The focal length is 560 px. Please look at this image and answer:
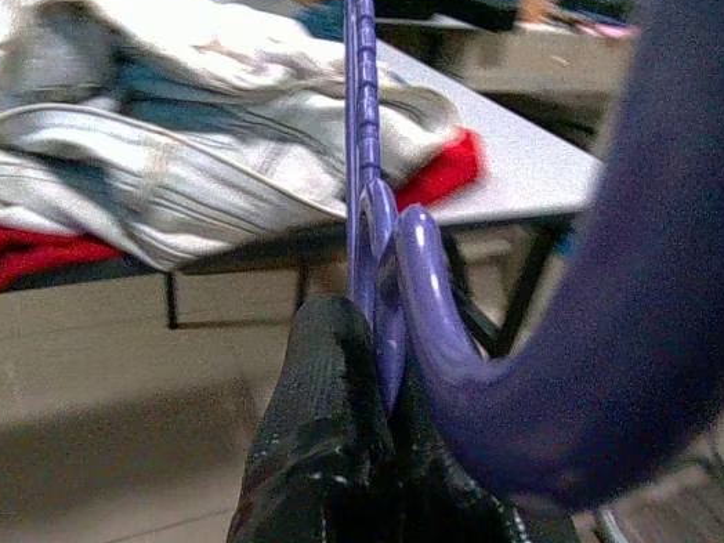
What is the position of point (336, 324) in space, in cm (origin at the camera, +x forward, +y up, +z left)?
(7.8, -0.7, 0.4)

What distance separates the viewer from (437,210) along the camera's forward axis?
438mm

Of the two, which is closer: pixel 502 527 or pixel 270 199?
pixel 502 527

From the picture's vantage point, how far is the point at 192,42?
1.146ft

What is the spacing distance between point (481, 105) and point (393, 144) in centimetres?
38.1

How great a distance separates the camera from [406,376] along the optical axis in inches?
2.91

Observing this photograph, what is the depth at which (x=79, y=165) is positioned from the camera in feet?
0.958

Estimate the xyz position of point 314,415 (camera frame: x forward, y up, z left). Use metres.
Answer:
(0.062, -0.016, 0.005)

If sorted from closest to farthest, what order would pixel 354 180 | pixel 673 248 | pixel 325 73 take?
pixel 673 248
pixel 354 180
pixel 325 73

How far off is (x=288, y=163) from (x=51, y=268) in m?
0.166

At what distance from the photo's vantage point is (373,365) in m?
0.072

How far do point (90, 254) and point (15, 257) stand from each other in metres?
0.036

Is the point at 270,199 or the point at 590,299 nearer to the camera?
the point at 590,299

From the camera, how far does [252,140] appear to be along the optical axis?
0.386 meters

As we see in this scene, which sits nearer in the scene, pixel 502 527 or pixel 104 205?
pixel 502 527

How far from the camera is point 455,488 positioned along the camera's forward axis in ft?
0.201

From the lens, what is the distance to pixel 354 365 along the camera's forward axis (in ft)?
0.229

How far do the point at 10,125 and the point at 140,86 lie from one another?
0.321 feet

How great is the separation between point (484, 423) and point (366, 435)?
0.013 m

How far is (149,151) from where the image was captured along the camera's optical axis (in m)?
0.278

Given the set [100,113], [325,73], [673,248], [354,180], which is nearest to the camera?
[673,248]

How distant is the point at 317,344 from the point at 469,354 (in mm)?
21

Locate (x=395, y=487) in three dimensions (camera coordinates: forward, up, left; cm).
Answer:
(6.2, -2.4, -0.4)
